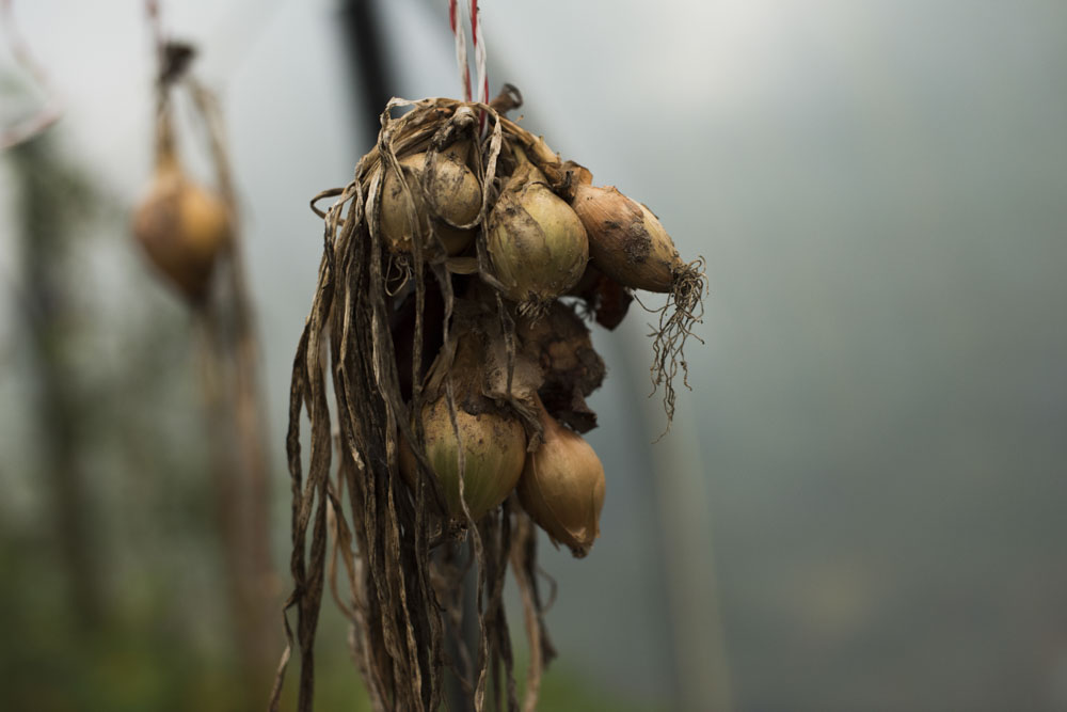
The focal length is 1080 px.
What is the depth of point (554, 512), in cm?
55.8
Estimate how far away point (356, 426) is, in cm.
55.5
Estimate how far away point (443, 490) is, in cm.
53.7
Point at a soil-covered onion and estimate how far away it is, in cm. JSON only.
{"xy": [468, 436], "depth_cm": 53.6}
